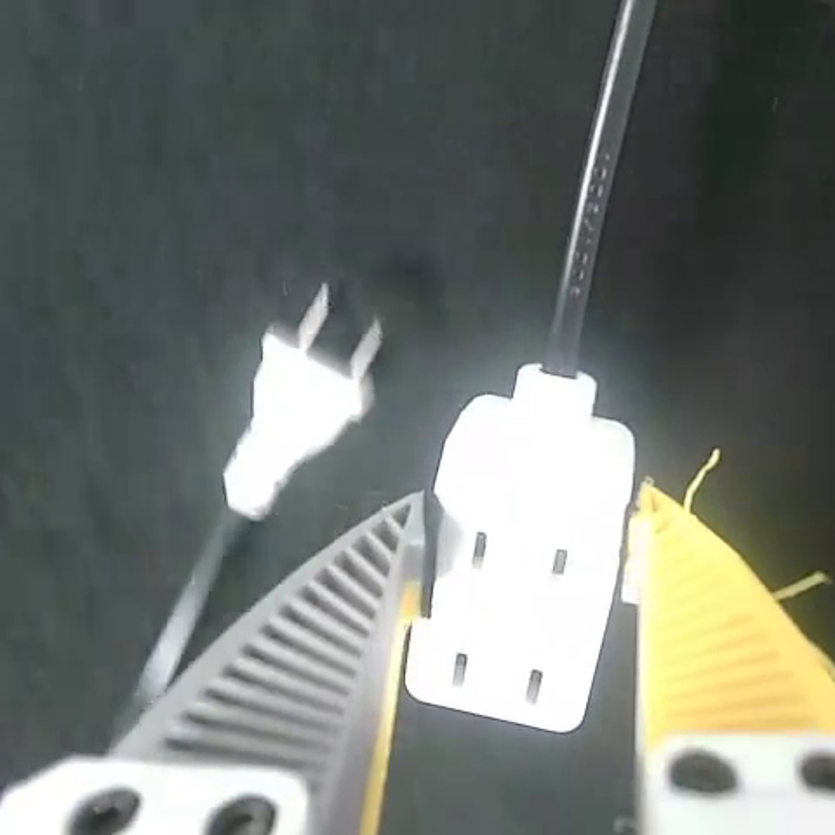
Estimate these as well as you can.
Query: To place a cup beside the white outlet block seen at 534,477 on the side away from the plug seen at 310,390, should it go left or right of the white outlet block seen at 534,477 in the image?
Options: left | right
Result: right
Query: After rotating the image 360 degrees, is the plug on the left or right of the white outlet block seen at 534,477?
Options: right | left
Result: left
